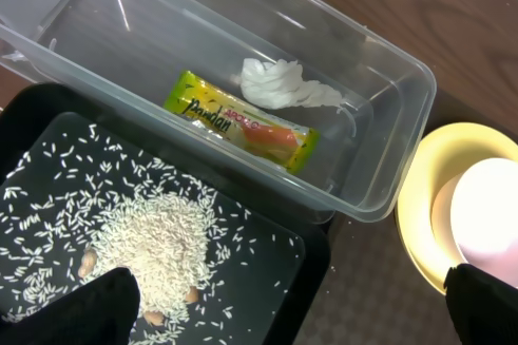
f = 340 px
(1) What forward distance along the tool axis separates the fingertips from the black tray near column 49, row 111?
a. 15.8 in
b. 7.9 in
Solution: b.
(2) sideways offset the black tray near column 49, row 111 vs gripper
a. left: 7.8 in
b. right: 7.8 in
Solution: a.
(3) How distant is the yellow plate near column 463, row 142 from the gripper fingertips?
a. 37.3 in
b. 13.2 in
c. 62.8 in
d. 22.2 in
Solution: b.
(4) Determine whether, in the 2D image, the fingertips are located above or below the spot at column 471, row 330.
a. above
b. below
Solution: a.
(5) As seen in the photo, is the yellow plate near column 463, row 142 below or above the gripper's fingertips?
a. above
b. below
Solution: a.
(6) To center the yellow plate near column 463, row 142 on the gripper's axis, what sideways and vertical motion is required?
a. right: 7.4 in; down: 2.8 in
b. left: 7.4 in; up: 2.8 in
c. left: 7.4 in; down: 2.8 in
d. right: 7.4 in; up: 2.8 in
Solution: a.
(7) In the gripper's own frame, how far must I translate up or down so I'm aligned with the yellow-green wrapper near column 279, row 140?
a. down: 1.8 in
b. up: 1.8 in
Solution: a.
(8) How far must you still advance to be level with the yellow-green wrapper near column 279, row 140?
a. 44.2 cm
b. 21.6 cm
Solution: b.
